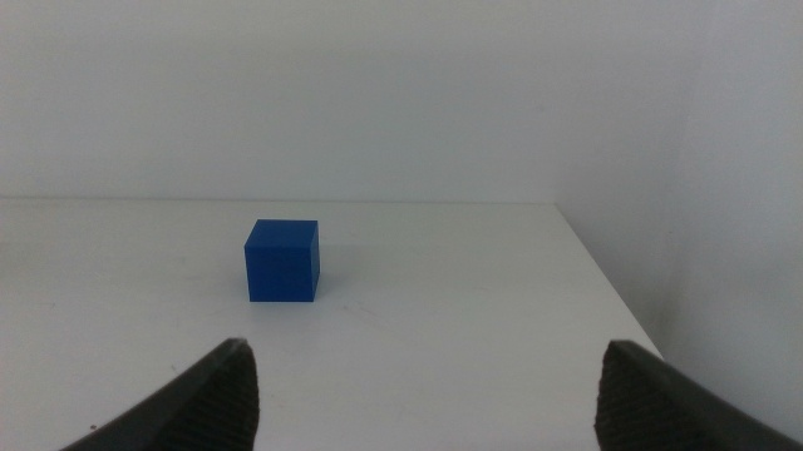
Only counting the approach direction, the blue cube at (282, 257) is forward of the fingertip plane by 12 inches.
